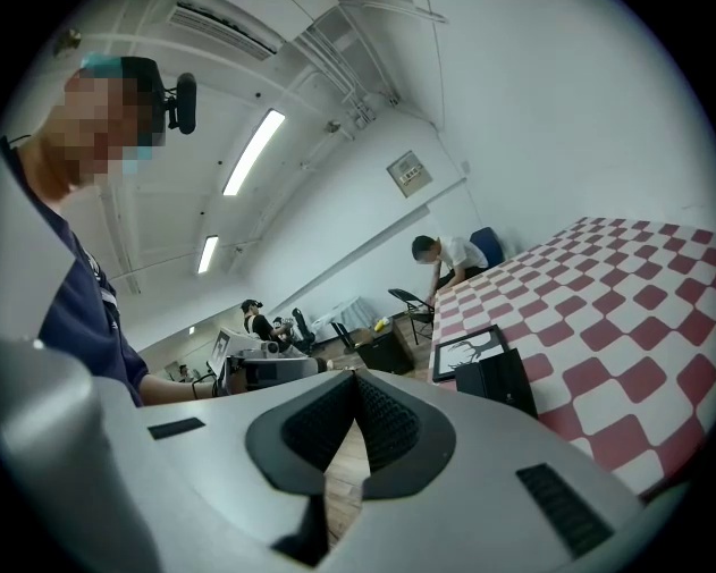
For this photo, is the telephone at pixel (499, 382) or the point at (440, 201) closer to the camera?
The telephone at pixel (499, 382).

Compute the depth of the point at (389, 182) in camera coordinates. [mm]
~2266 mm.

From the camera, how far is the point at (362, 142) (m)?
~2.186 m.

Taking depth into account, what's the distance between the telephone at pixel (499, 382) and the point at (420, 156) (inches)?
~106.5 in.

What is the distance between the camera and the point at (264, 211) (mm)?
~2880 mm.

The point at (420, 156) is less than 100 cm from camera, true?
No.

